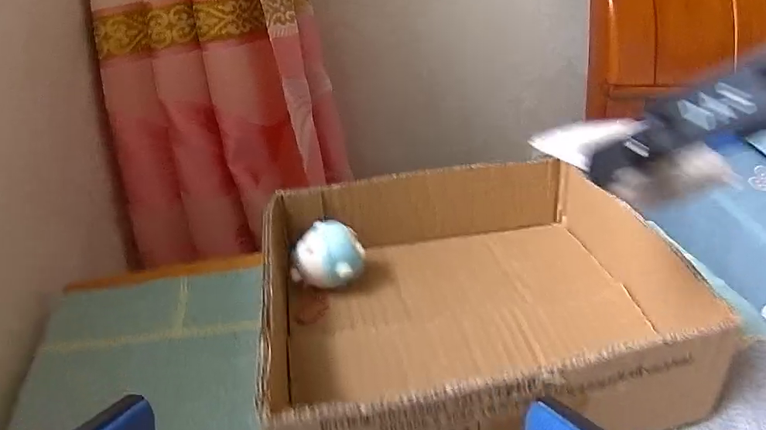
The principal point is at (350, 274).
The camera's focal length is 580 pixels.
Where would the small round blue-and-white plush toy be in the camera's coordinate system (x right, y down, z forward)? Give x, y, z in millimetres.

(-7, -6, 412)

